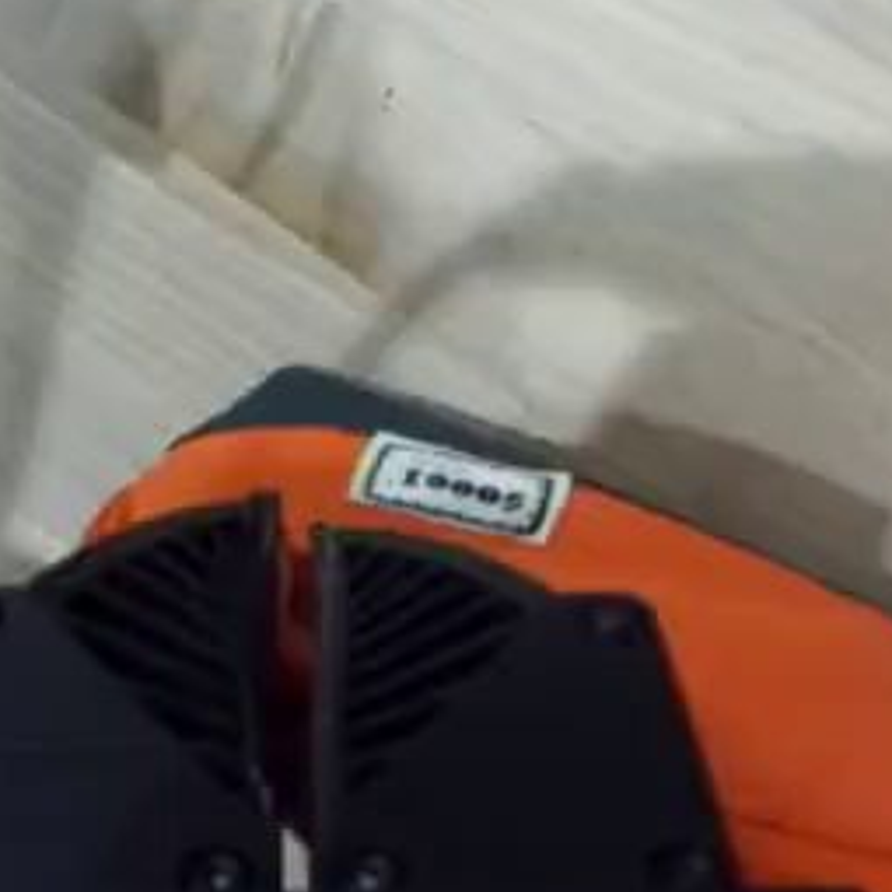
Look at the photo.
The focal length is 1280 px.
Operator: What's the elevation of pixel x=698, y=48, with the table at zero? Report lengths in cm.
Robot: 0.0
